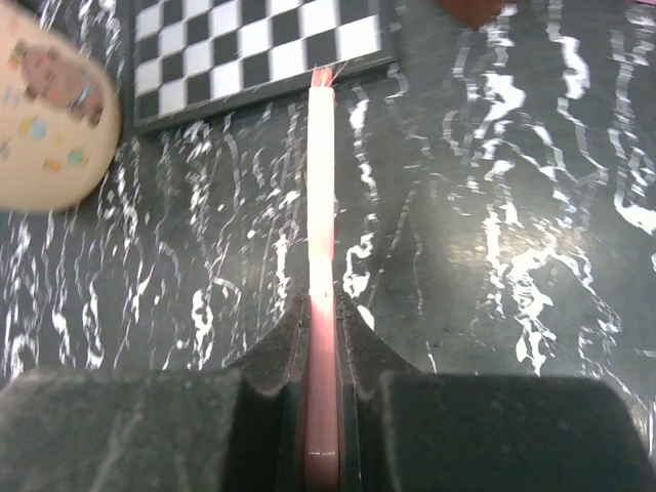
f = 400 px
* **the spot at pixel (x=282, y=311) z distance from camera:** 15.0 inches
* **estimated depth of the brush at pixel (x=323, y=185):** 5.6 inches
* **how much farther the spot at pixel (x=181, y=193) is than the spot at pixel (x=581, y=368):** 6.2 inches
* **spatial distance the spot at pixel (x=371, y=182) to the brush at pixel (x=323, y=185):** 9.0 inches
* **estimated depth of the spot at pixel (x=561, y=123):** 12.2 inches
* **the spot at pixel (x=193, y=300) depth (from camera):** 16.6 inches
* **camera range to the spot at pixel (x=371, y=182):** 14.3 inches
